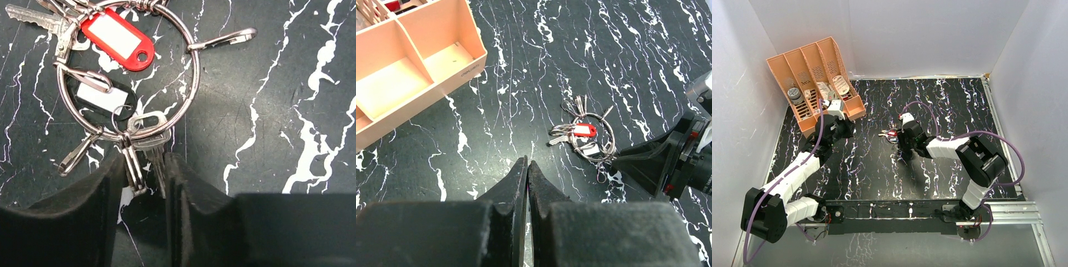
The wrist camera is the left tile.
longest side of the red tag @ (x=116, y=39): 4 centimetres.
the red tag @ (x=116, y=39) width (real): 2 centimetres.
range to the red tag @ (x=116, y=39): 15 centimetres.
